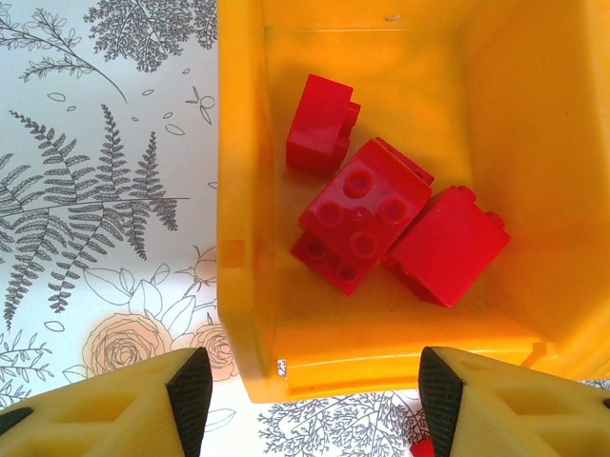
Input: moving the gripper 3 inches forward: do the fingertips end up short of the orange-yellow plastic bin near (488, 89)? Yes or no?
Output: yes
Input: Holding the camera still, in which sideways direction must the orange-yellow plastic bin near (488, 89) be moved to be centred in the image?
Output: left
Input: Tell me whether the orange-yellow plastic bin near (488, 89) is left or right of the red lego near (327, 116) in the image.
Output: right
